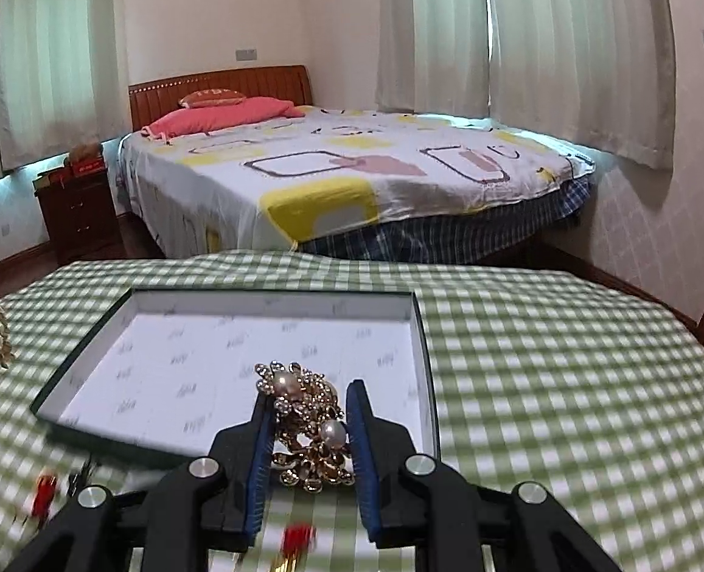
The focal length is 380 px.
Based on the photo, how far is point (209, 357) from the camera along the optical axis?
33.7cm

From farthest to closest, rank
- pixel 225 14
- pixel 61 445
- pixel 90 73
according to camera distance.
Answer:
pixel 225 14 > pixel 90 73 > pixel 61 445

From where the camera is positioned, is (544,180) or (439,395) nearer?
(439,395)

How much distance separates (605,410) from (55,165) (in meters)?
2.680

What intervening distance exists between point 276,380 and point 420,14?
2.081m

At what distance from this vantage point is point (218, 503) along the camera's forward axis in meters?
0.065

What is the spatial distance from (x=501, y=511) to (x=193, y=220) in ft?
2.894

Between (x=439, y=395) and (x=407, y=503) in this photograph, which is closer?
(x=407, y=503)

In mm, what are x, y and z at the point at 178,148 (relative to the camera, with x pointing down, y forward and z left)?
(-541, 1258, 653)

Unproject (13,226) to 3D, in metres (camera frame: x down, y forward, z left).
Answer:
(-0.434, 1.643, 2.157)

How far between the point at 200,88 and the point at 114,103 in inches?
24.37

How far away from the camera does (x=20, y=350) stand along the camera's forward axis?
0.326 m

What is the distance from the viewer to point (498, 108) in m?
1.525

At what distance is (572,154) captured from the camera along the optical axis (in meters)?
1.319

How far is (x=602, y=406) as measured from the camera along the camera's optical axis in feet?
0.909

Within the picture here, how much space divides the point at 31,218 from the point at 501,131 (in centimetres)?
275.8

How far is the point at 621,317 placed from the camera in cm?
40.0

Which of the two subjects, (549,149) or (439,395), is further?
(549,149)

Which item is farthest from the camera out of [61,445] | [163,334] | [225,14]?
[225,14]

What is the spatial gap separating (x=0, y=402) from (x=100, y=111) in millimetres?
2252

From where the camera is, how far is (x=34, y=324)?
374 millimetres

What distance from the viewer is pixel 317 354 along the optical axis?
34.3cm

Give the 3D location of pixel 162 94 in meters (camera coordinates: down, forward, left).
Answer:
(-1.292, 1.992, 1.205)
